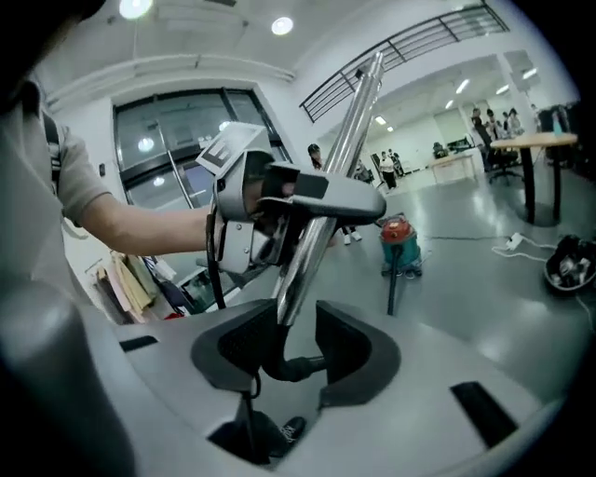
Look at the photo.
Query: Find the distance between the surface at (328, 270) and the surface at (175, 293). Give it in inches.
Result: Best guess: 75 inches.
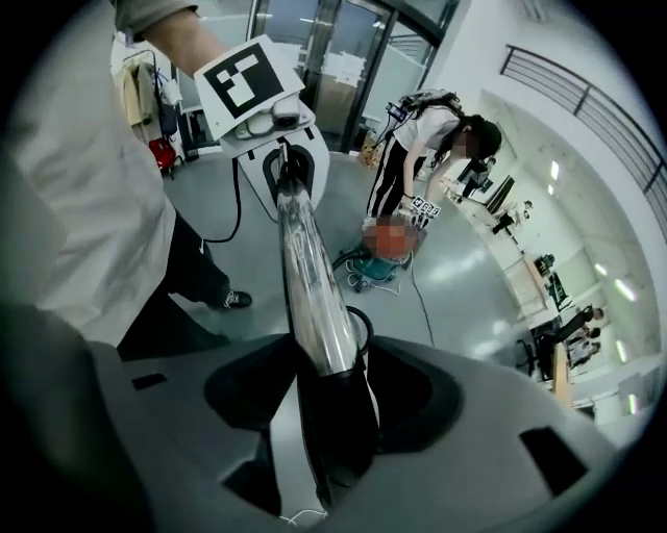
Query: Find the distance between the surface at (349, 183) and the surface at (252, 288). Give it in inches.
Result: Best guess: 69 inches.
